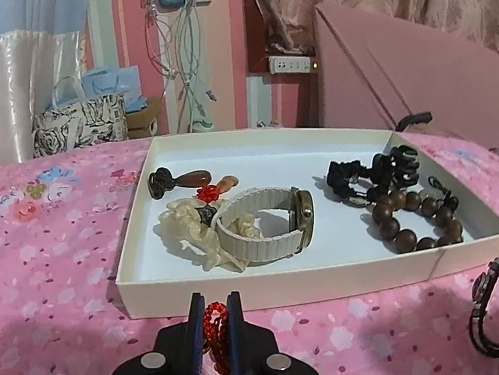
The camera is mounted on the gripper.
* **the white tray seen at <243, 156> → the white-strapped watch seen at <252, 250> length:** 19.8 centimeters
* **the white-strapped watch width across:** 6.9 centimeters
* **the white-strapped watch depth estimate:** 20.0 centimeters
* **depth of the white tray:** 37.0 centimeters
